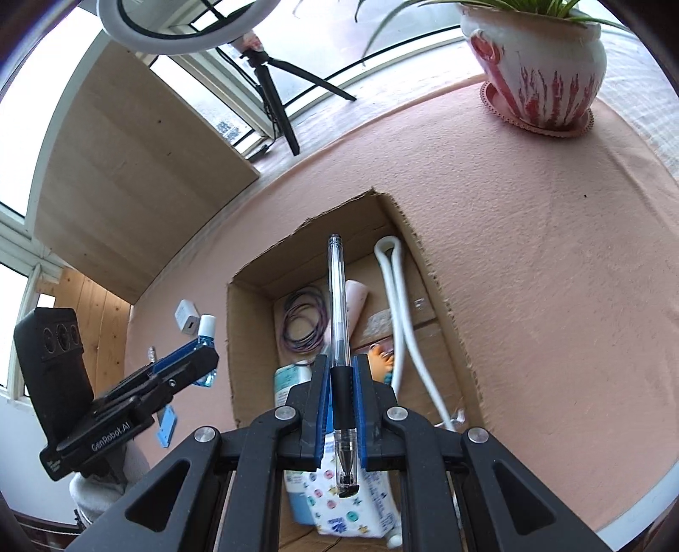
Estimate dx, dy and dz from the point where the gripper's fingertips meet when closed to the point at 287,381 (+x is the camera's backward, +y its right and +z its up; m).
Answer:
(-0.075, -0.045, -0.037)

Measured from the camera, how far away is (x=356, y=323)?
21.1cm

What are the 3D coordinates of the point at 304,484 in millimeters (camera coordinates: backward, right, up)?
(-152, -26, -139)

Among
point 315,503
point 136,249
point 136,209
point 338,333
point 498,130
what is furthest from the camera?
point 136,249

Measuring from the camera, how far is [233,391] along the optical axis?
7.24 inches

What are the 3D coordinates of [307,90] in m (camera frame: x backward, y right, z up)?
(-0.396, -0.065, 0.395)

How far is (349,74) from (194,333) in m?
0.528

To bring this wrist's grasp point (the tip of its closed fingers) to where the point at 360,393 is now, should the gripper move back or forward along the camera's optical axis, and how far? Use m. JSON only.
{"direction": "back", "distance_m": 0.043}

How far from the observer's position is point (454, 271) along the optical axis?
0.192m

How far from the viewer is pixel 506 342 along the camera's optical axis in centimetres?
15.6

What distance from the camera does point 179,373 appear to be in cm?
12.1

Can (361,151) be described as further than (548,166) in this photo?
Yes

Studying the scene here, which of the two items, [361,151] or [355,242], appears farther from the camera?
[361,151]

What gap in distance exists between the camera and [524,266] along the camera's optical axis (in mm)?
163

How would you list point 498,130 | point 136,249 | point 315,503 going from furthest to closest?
point 136,249
point 498,130
point 315,503

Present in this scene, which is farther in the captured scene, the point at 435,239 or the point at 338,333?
the point at 435,239

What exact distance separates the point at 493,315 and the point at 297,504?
20.3 cm

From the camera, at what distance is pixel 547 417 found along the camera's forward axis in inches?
4.81

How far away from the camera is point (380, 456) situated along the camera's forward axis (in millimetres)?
61

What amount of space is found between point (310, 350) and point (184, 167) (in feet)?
1.206

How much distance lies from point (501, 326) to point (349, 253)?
137 millimetres

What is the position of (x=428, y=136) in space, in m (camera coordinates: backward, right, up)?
(-0.246, 0.099, 0.178)

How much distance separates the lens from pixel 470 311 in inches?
6.95

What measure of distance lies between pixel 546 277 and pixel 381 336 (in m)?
0.139

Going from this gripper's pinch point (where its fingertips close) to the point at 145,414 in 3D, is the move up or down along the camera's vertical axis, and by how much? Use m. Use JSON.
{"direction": "down", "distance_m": 0.020}

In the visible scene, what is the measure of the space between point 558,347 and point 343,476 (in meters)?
0.162

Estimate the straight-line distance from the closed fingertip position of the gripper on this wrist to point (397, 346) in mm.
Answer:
50
